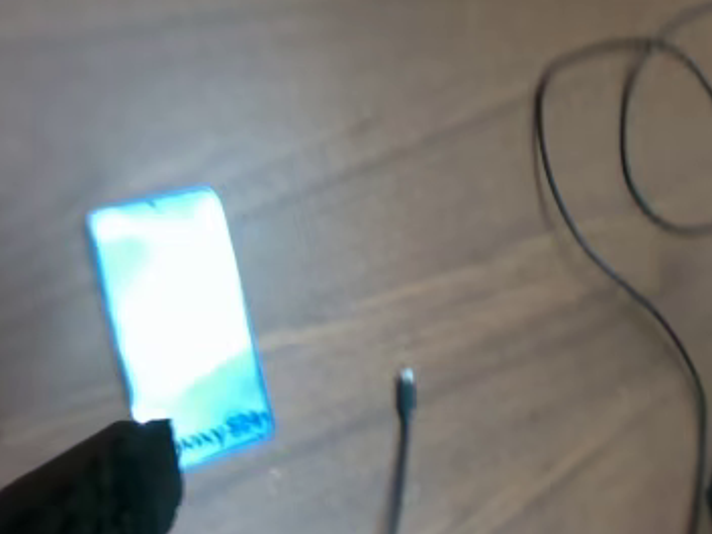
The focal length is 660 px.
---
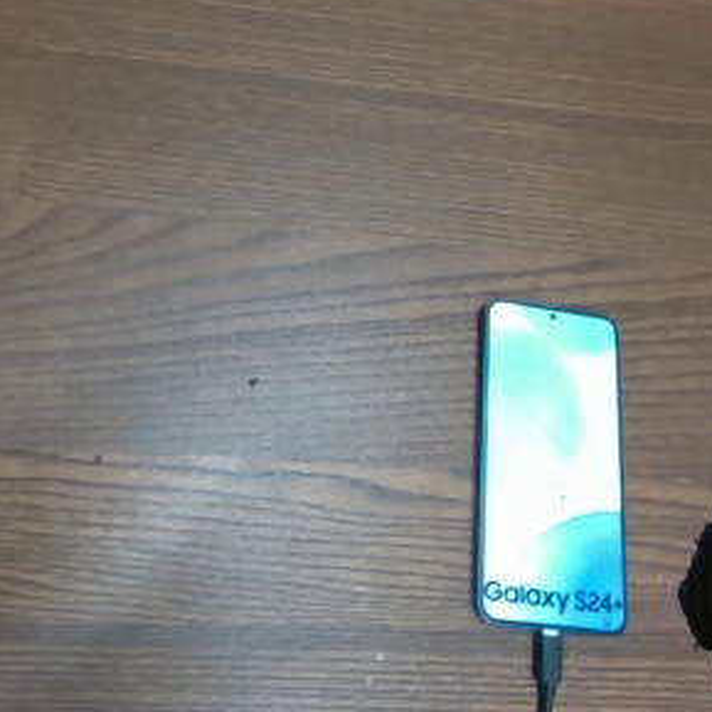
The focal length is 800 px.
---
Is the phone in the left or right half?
Right.
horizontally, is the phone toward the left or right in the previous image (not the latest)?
Left.
